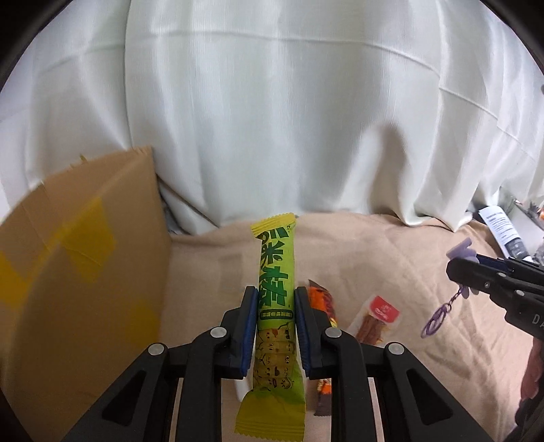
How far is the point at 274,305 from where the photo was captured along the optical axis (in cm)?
10.9

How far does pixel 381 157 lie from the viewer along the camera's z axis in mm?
251

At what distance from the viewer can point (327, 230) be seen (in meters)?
0.32

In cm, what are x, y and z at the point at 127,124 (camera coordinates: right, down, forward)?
(-18.0, -13.8, 18.1)

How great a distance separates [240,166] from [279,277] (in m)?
0.19

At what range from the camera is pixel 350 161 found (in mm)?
267

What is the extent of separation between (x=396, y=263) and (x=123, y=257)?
0.34 m

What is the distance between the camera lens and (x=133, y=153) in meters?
0.20

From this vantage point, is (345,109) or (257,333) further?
(345,109)

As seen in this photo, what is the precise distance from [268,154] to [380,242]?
0.23 meters

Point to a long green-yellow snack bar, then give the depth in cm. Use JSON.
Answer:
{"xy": [276, 272], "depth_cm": 12.1}

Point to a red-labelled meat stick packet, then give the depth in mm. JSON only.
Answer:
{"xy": [375, 318], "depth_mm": 213}

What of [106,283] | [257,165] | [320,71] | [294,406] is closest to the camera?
[294,406]

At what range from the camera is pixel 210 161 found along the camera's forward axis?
23.9 cm

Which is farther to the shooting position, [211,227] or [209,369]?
[211,227]

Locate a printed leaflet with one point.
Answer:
[503, 231]

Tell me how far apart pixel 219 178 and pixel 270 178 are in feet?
0.24

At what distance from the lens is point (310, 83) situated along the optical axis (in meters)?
0.20

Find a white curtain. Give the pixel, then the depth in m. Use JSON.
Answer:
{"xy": [272, 119], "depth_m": 0.231}

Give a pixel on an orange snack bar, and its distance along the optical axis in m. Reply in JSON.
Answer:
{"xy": [321, 299], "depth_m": 0.213}

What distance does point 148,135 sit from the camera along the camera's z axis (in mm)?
192

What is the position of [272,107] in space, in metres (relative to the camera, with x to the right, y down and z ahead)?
(-0.003, -0.157, 0.221)

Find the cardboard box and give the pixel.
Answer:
[74, 272]
